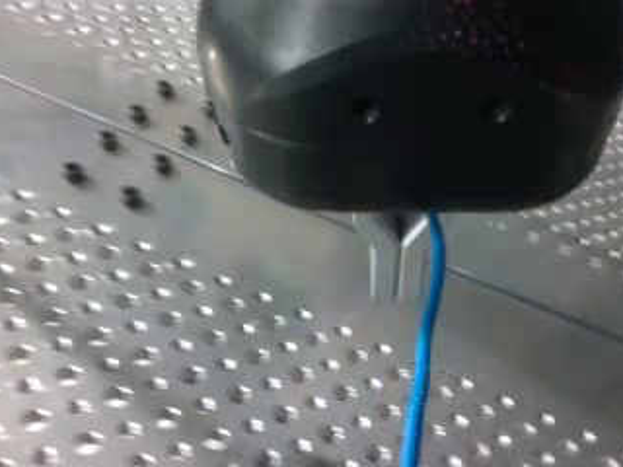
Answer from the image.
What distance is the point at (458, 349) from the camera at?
around 0.281 m
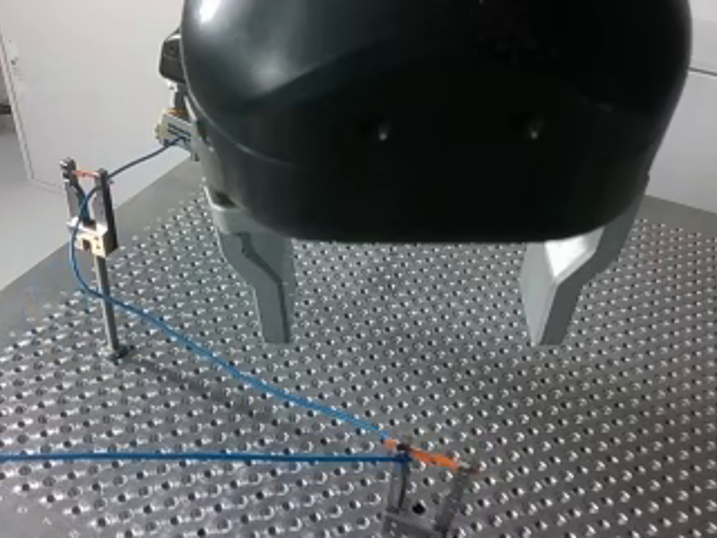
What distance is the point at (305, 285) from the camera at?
around 0.644 m
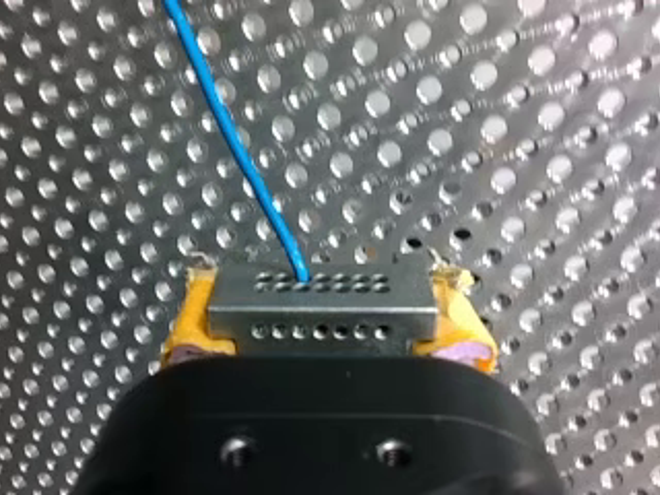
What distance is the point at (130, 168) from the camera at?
around 0.274 m
